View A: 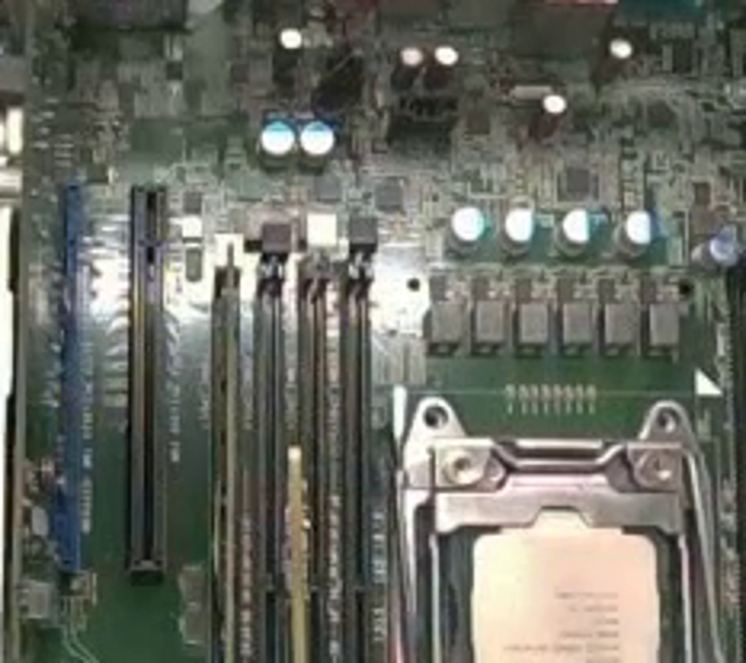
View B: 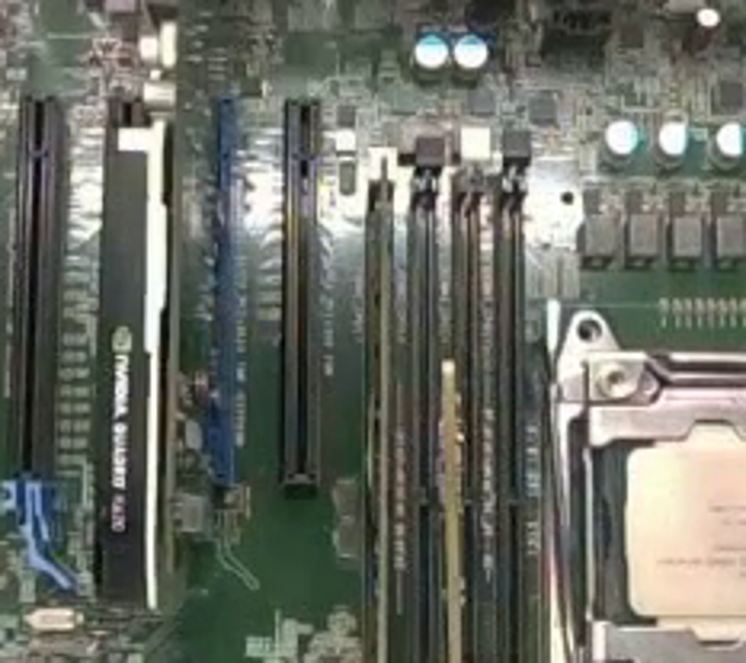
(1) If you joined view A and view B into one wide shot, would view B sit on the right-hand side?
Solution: no
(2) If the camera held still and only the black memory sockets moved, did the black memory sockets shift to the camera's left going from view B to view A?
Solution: yes
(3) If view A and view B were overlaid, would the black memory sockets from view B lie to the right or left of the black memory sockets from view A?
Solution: right
